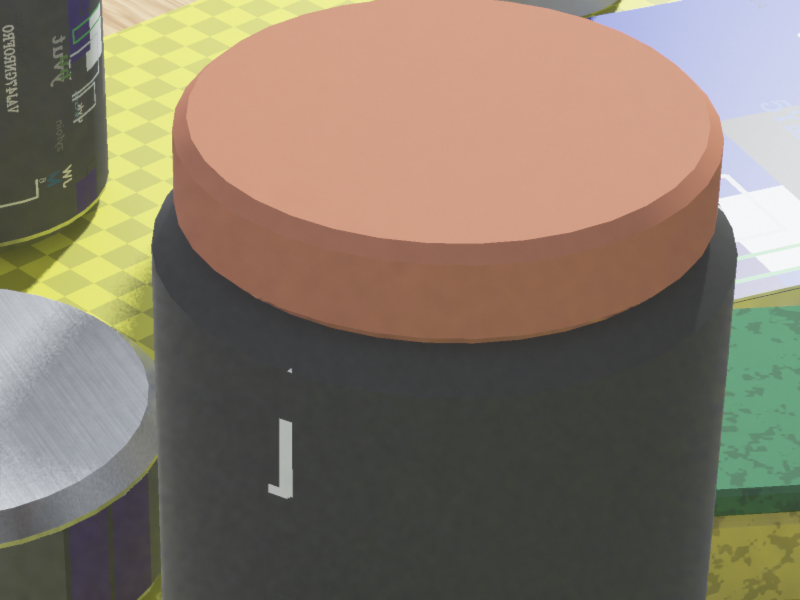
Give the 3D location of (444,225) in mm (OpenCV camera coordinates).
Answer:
(6, -10, 371)

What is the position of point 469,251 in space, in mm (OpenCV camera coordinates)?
(9, -6, 367)

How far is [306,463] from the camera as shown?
0.384 meters

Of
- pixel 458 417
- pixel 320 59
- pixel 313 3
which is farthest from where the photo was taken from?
pixel 313 3

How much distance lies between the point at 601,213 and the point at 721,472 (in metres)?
0.161

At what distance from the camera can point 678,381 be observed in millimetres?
389

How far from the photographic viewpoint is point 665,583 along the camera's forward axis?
408mm

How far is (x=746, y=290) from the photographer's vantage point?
0.611 meters

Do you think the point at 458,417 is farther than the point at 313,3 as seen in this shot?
No

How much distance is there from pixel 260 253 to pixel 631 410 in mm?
53

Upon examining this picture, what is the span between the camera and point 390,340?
14.77 inches

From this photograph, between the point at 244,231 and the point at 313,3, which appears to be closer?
the point at 244,231

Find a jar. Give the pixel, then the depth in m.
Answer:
(441, 313), 0.370 m

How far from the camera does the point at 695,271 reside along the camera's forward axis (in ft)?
1.290

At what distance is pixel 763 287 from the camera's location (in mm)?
612

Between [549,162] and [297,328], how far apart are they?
0.040m

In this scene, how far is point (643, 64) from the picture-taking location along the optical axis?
410 millimetres
